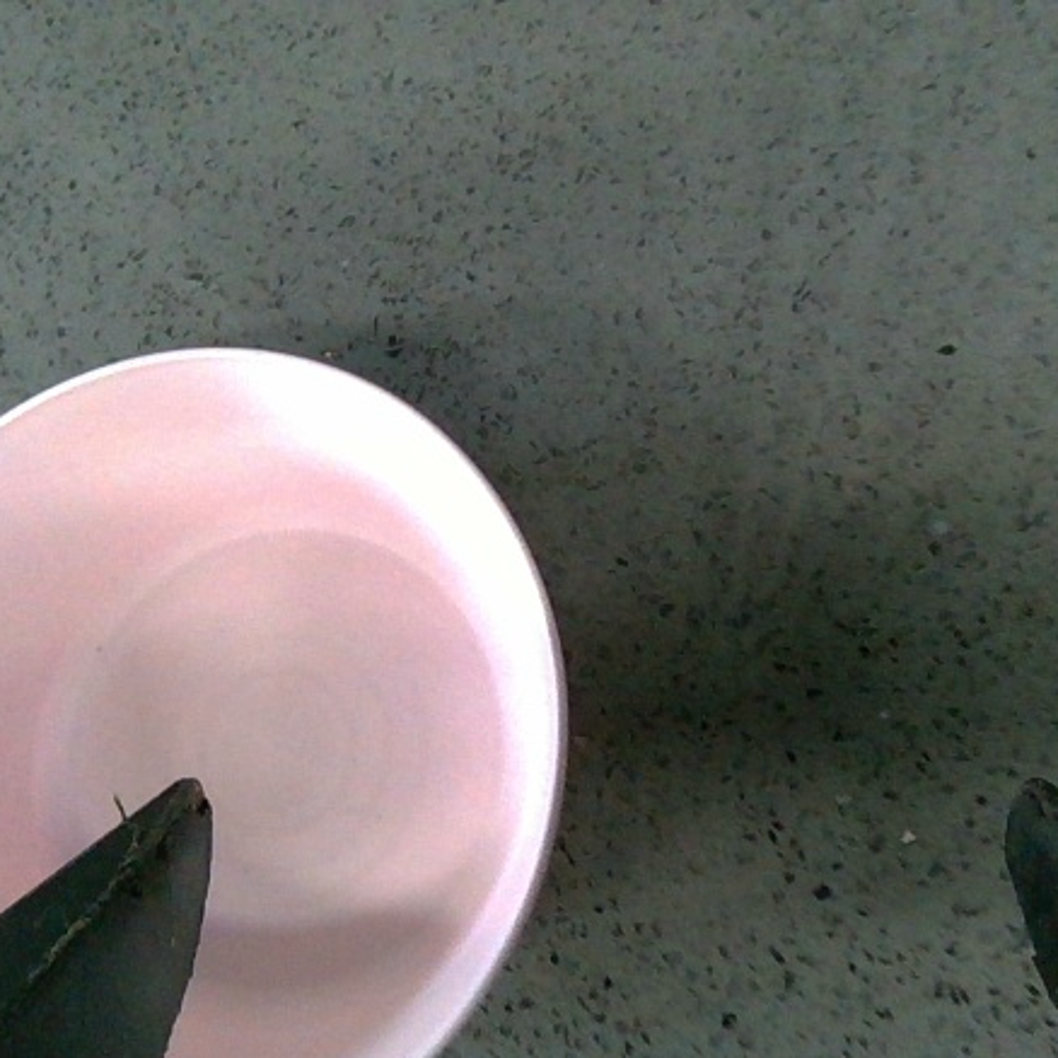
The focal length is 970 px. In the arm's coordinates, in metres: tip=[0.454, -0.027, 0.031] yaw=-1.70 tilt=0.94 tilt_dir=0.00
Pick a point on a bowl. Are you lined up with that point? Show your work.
Bowl: pixel (242, 679)
Going straight down, the gripper lands at: (641, 886)
Offset right in the image ≈ -0.074 m
Offset up in the image ≈ 0.038 m
Image right, in the arm's axes = (cos(yaw), sin(yaw)) = (cos(-1.70), sin(-1.70)) = (-0.129, -0.992)
Image up, in the arm's axes = (-sin(yaw), cos(yaw)) = (0.992, -0.129)
Move = offset right * image right + offset up * image up = -0.074 * (-0.129, -0.992) + 0.038 * (0.992, -0.129) = (0.047, 0.069) m
Goal = tip + move = (0.454, -0.027) + (0.047, 0.069) = (0.501, 0.042) m
Distance to move = sqrt(0.047^2 + 0.069^2) = 0.083 m
Lined up (within 0.02 m)? 0.083 >= 0.02, so no
